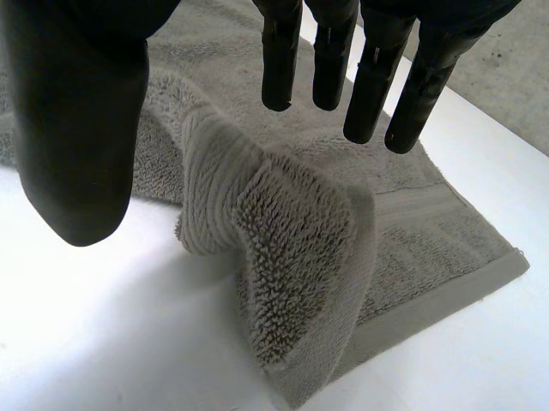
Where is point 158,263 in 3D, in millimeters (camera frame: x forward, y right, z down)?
(175, -59, 31)

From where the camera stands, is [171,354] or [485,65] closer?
[171,354]

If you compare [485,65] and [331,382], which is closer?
[331,382]

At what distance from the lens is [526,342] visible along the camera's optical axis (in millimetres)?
222

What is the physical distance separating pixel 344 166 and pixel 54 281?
21.8cm

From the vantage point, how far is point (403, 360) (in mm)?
186

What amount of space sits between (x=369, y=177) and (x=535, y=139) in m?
0.435

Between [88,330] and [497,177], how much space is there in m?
0.439

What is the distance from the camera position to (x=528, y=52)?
19.92 inches

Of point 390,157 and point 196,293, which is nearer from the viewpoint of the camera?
point 196,293

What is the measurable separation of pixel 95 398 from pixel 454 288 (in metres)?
0.220

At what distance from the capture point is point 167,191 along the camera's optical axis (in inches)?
8.13

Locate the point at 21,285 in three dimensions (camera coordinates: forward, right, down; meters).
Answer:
(0.150, -0.112, 0.037)

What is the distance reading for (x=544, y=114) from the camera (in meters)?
0.521

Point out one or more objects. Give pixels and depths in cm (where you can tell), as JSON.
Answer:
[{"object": "desk", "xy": [103, 342], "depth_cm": 14.6}, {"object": "towel", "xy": [292, 258]}]

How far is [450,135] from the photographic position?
433 mm

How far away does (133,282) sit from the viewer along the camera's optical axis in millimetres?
165

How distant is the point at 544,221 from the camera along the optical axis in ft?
1.185
